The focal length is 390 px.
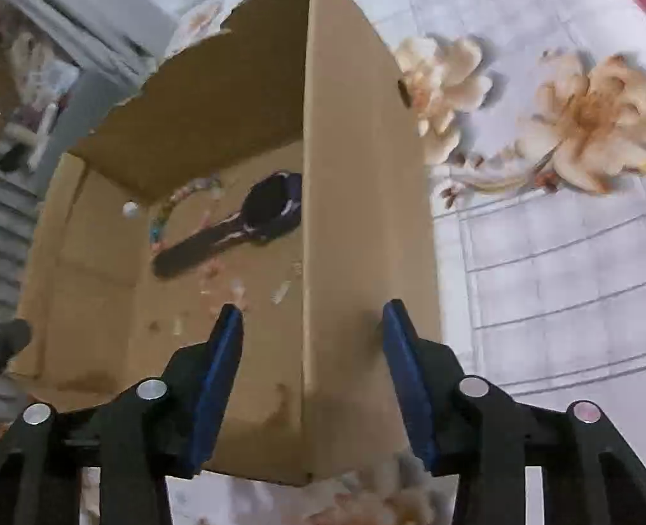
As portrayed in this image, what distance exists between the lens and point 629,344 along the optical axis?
11.4cm

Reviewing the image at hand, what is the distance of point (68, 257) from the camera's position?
0.263m

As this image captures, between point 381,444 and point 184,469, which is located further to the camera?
point 381,444

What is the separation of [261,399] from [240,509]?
0.069 metres

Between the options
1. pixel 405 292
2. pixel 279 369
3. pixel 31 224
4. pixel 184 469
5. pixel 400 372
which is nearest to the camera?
pixel 184 469

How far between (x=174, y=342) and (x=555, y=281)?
24.3 cm

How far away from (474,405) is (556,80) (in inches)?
6.81

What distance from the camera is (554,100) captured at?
15.8 centimetres

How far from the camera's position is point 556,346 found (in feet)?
0.433

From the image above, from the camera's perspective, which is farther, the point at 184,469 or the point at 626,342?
the point at 626,342

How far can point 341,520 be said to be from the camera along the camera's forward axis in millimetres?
157

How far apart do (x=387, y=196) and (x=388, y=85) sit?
7.2 cm

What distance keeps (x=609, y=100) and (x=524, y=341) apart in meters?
0.121

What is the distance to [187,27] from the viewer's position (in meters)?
0.493

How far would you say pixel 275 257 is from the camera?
23.8 cm

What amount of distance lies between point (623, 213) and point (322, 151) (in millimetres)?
127

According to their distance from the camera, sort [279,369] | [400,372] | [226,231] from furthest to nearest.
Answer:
[226,231]
[279,369]
[400,372]

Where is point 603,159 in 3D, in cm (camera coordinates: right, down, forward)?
(12.5, -4.2, 13.7)

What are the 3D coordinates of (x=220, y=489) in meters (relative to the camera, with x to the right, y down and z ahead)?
(-0.059, 0.136, 0.200)

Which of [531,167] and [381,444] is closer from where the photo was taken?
[381,444]

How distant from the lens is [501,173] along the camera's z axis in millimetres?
167

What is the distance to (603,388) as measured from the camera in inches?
4.55

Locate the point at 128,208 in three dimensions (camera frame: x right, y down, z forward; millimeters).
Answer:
(-174, -45, 318)
